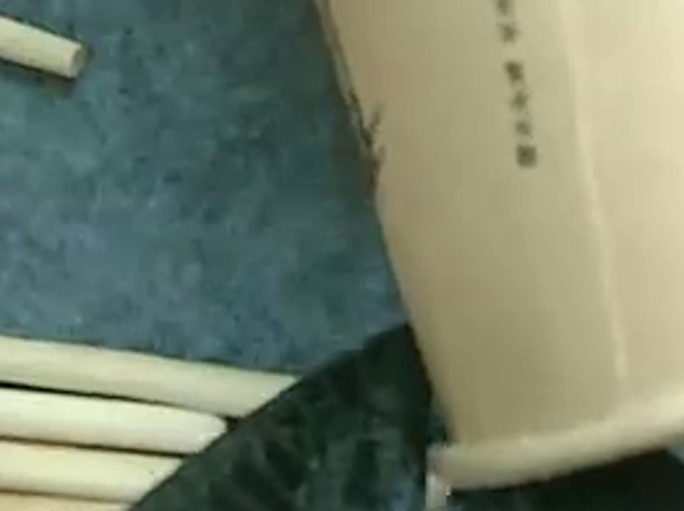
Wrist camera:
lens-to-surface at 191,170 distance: 15.4 cm.
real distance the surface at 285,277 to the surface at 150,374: 2.0 cm.
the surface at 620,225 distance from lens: 8.7 cm.
